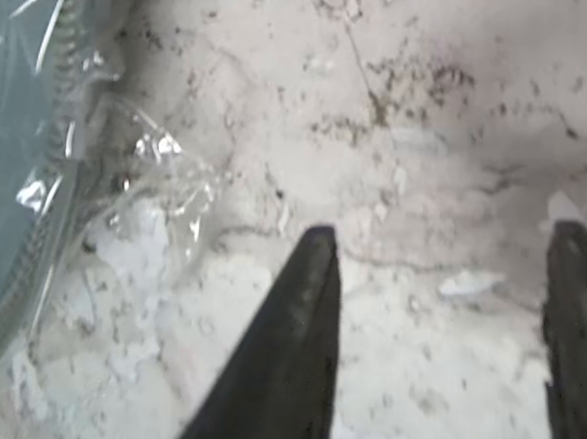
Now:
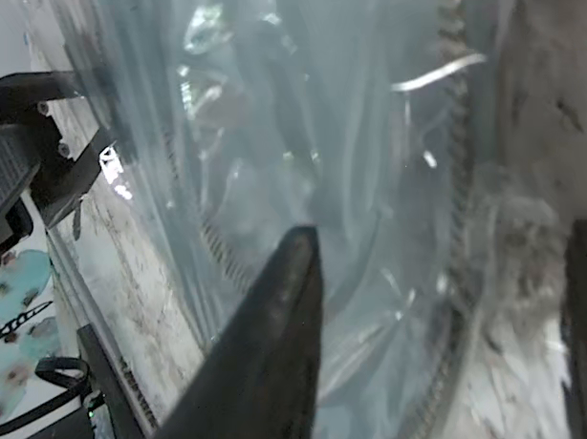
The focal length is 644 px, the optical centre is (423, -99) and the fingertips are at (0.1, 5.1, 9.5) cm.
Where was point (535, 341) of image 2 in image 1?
[128, 223]
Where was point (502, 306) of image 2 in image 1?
[99, 211]
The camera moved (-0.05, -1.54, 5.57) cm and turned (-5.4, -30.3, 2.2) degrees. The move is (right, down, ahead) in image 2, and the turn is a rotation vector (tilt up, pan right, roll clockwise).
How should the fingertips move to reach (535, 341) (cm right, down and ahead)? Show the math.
Same point in image 1: (128, 223)
Lens distortion: small
Corrected for the turn = (128, 223) rotated by (5.4, 30.3, -2.2) degrees = (501, 131)
Shift in y = 131 - 341 = -210 px
Pixels from centre = 131 - (-99) = 230 px
Depth = (focal length · move down - pixels from centre · move ahead) / shift = (644 · (-1.54) - 230 · 5.57) / (-210) = (-991.76 - 1281.1) / (-210) = -2272.86 / (-210) = 10.8 cm
Right of the camera ≈ 1.9 cm
Down from the camera ≈ 6.9 cm
Offset = (right, down, depth) - fingertips = (1.9, 6.9, 10.8) - (0.1, 5.1, 9.5) = (1.8, 1.8, 1.3) cm
If I closed now, would that point be between the fingertips? no
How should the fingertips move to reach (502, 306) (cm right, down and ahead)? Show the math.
Same point in image 1: (99, 211)
Lens distortion: small
Corrected for the turn = (99, 211) rotated by (5.4, 30.3, -2.2) degrees = (477, 116)
Shift in y = 116 - 306 = -190 px
Pixels from centre = 116 - (-99) = 215 px
Depth = (focal length · move down - pixels from centre · move ahead) / shift = (644 · (-1.54) - 215 · 5.57) / (-190) = (-991.76 - 1197.55) / (-190) = -2189.31 / (-190) = 11.5 cm
Right of the camera ≈ 1.4 cm
Down from the camera ≈ 6.8 cm
Offset = (right, down, depth) - fingertips = (1.4, 6.8, 11.5) - (0.1, 5.1, 9.5) = (1.3, 1.7, 2.0) cm
If I closed now, would that point be between the fingertips? no
